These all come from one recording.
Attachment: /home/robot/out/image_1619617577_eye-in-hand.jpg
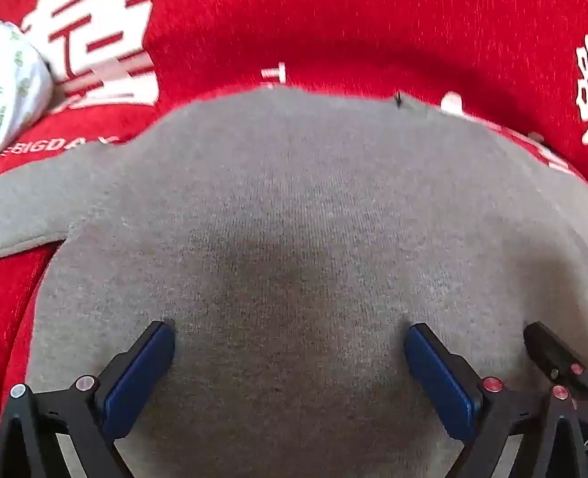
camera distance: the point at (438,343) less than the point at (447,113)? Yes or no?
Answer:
Yes.
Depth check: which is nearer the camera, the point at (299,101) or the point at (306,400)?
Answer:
The point at (306,400).
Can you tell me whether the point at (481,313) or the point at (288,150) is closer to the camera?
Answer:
The point at (481,313).
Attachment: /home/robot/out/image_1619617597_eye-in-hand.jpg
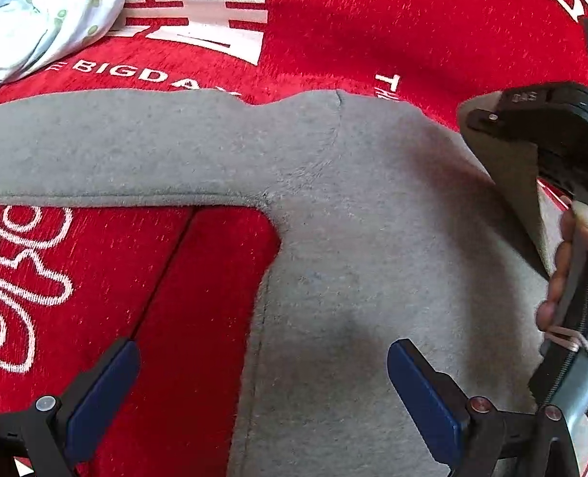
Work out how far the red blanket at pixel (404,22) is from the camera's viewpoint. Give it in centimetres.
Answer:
27.7 centimetres.
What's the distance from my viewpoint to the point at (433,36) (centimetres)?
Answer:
28.0 centimetres.
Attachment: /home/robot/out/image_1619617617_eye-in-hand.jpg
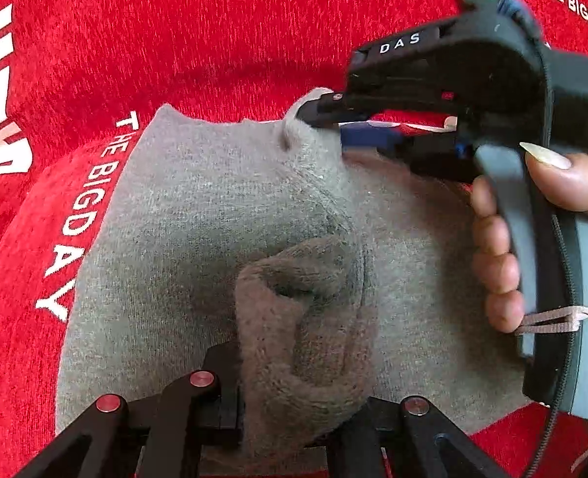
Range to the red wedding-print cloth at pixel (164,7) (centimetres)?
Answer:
22.3 centimetres.
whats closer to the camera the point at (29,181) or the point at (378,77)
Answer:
The point at (378,77).
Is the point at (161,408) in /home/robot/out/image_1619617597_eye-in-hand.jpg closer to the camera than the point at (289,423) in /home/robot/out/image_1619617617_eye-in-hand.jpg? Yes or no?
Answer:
No.
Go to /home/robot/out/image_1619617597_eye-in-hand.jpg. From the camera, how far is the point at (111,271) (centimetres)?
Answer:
14.5 centimetres.
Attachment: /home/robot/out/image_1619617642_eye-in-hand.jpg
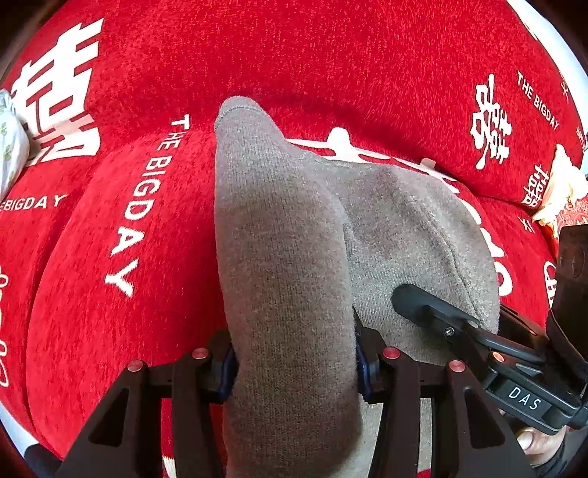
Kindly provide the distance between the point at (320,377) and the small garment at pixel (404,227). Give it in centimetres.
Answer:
11.1 centimetres.
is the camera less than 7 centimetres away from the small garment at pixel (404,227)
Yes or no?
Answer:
No.
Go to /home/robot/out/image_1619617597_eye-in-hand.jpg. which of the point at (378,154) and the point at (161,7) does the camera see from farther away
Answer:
The point at (161,7).
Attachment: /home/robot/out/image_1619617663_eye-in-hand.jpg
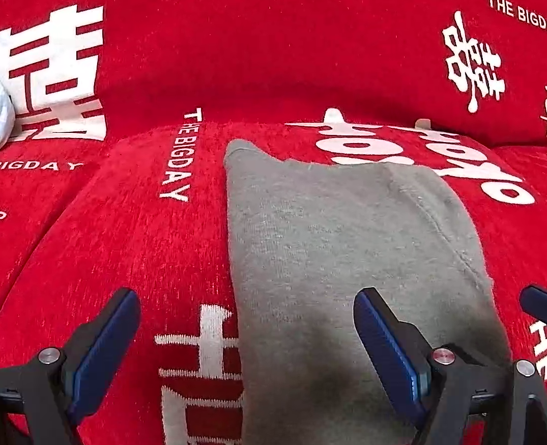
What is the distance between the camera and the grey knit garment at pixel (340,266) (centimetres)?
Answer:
19.5 centimetres.
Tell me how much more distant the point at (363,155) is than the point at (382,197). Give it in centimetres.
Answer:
17.5 centimetres.
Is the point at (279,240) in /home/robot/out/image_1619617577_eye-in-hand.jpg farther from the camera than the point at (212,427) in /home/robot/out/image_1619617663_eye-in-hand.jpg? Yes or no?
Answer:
No.
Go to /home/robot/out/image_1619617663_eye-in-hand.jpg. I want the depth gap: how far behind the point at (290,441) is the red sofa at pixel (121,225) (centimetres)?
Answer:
16.7 centimetres.
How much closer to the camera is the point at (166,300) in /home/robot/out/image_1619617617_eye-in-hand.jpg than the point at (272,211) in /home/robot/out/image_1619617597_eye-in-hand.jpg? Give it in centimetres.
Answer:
6.1 centimetres.
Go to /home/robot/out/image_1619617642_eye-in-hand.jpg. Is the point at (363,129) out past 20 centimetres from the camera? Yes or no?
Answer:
Yes.
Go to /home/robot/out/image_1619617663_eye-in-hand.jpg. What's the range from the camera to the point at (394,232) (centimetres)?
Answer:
22.2 centimetres.
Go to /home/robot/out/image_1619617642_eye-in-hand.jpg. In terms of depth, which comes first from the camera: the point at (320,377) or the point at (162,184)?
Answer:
The point at (320,377).
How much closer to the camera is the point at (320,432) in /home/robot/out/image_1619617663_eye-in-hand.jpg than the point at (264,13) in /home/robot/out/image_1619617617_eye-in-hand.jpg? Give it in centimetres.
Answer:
12.1 centimetres.
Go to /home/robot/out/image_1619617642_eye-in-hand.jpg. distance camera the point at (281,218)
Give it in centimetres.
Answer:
9.2 centimetres.
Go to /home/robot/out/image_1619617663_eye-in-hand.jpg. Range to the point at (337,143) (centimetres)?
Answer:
45.8 centimetres.
